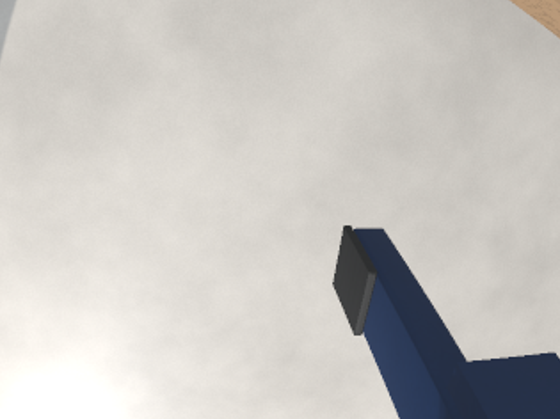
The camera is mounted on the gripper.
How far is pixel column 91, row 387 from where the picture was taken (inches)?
It's about 11.0 in away.
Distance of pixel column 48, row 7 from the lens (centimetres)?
20.3 cm or so.
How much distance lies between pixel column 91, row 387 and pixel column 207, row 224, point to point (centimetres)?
Straight line: 11.1 cm.
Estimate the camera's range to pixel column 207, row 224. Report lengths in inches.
9.9 in from the camera.
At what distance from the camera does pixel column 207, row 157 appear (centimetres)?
Maybe 23.9 cm.
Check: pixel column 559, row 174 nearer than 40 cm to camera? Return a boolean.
true
